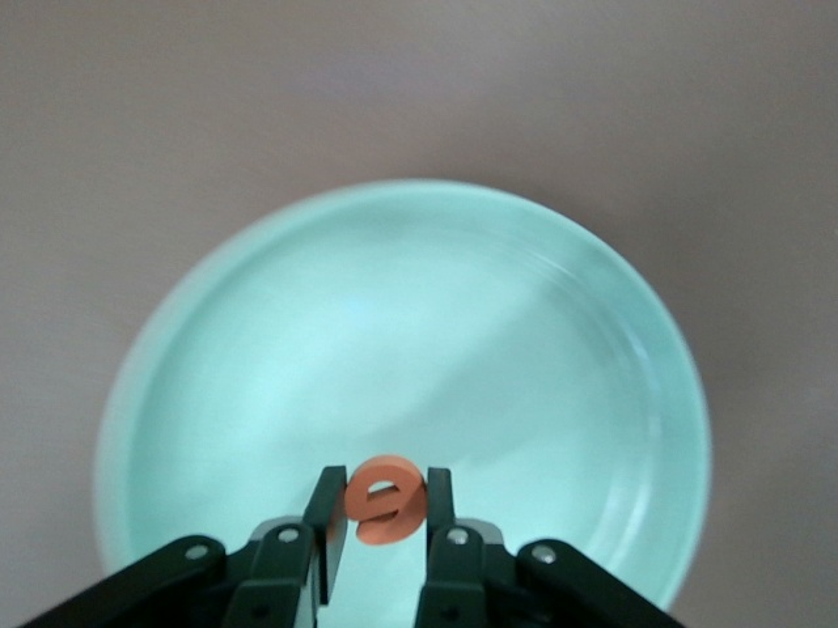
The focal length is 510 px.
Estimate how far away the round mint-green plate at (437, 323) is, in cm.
17.8
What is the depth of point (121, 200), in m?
0.170
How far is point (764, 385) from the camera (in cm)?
20.5
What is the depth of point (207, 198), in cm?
17.3
